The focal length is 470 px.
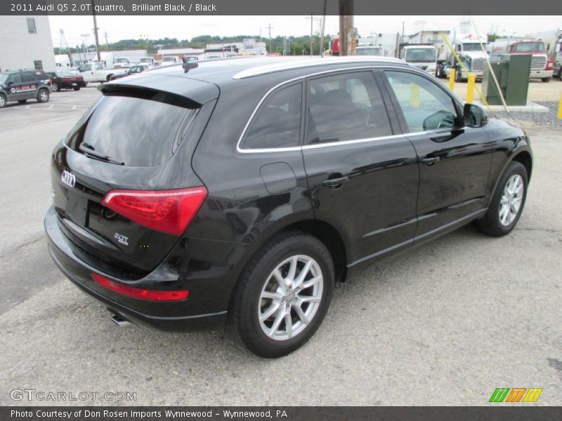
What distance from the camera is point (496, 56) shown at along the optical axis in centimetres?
1603

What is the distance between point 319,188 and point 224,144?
2.12 feet

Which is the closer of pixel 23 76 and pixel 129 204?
pixel 129 204

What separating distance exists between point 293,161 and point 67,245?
149cm

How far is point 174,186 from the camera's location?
7.69 feet

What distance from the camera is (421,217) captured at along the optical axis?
361 centimetres

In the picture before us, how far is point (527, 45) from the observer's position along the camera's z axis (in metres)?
27.9

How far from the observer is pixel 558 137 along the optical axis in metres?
10.2

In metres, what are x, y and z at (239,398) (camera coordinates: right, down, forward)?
(-0.23, 1.04, 2.58)

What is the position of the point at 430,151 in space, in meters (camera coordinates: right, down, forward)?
(1.14, -0.45, 3.55)

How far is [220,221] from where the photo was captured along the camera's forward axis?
2416mm

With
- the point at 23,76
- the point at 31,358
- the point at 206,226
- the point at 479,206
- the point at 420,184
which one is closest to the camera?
the point at 206,226

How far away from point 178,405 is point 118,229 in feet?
3.31

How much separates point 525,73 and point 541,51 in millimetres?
15272

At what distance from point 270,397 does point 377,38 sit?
4174 cm

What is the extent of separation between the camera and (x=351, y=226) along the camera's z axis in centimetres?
306

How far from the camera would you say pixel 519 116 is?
13453mm

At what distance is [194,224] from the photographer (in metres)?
2.36

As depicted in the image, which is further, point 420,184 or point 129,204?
point 420,184

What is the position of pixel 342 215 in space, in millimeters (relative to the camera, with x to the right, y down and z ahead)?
(392, 29, 2971)

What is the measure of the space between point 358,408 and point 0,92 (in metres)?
24.0

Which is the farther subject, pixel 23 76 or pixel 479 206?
pixel 23 76

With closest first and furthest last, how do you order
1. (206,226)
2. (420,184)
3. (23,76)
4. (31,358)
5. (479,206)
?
1. (206,226)
2. (31,358)
3. (420,184)
4. (479,206)
5. (23,76)
